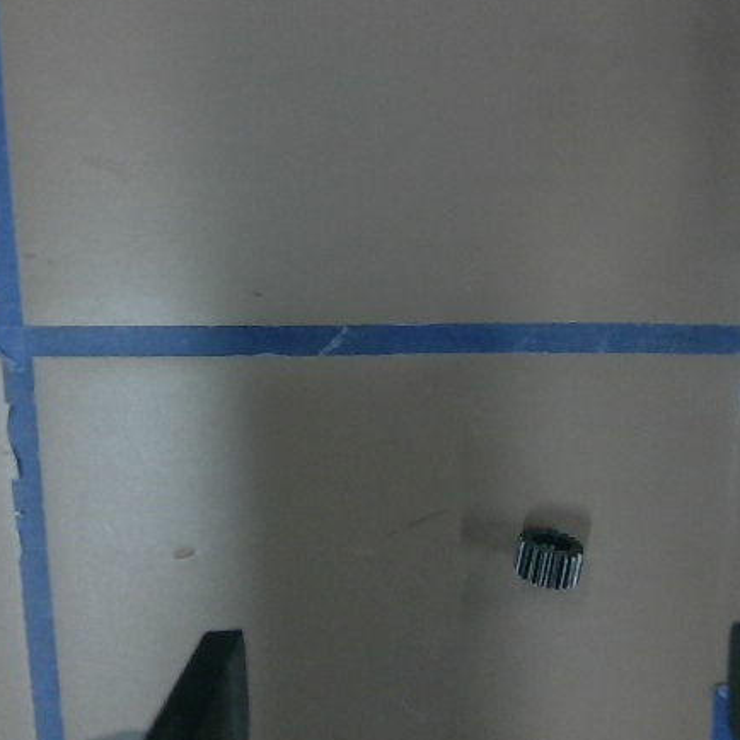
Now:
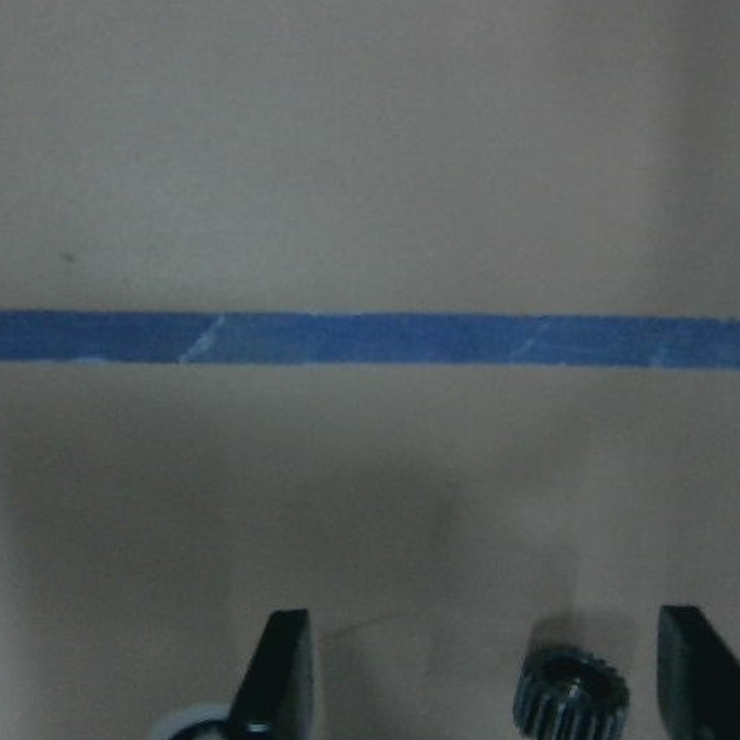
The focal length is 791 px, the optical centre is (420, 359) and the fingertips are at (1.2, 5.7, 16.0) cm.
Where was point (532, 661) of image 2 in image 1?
[526, 534]
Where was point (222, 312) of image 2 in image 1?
[345, 325]
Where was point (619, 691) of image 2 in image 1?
[577, 547]
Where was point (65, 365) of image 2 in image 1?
[252, 358]
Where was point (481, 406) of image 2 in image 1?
[497, 379]
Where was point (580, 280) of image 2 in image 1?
[555, 303]
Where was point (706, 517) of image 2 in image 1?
[630, 445]
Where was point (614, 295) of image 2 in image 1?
[575, 311]
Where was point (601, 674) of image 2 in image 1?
[566, 541]
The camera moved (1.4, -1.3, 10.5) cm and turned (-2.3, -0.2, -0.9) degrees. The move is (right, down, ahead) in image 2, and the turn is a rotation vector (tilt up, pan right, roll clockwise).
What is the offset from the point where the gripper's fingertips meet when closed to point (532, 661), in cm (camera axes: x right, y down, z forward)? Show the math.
Same point in image 1: (526, 534)
Lens distortion: small
Corrected for the turn = (526, 534) rotated by (2.3, 0.2, 0.9) degrees = (525, 503)
Parallax in y = 503 - 661 = -158 px
Pixels from centre = 503 - 359 = 144 px
Depth = (focal length * move down - pixels from centre * move ahead) / parallax = (791 * (-1.3) - 144 * 10.5) / (-158) = (-1028.3 - 1512) / (-158) = -2540.3 / (-158) = 16.1 cm
Right of the camera = (x - centre x) * depth / focal length = (532 - 420) * 16.1 / 791 = 2.3 cm
Down from the camera = (y - centre y) * depth / focal length = (661 - 359) * 16.1 / 791 = 6.1 cm
Offset = (right, down, depth) - fingertips = (2.3, 6.1, 16.1) - (1.2, 5.7, 16.0) = (1.1, 0.4, 0.1) cm
Between the fingers? yes
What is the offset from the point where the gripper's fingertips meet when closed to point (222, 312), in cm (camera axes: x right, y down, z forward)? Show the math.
Same point in image 1: (345, 325)
Lens distortion: small
Corrected for the turn = (345, 325) rotated by (2.3, 0.2, 0.9) degrees = (348, 292)
Parallax in x = 348 - 222 = 126 px
Pixels from centre = 348 - 420 = -72 px
Depth = (focal length * move right - pixels from centre * move ahead) / parallax = (791 * 1.4 - (-72) * 10.5) / 126 = (1107.4 - (-756)) / 126 = 1863.4 / 126 = 14.8 cm
Right of the camera = (x - centre x) * depth / focal length = (222 - 420) * 14.8 / 791 = -3.7 cm
Down from the camera = (y - centre y) * depth / focal length = (312 - 359) * 14.8 / 791 = -0.9 cm
Offset = (right, down, depth) - fingertips = (-3.7, -0.9, 14.8) - (1.2, 5.7, 16.0) = (-4.9, -6.6, -1.2) cm
Between the fingers? no
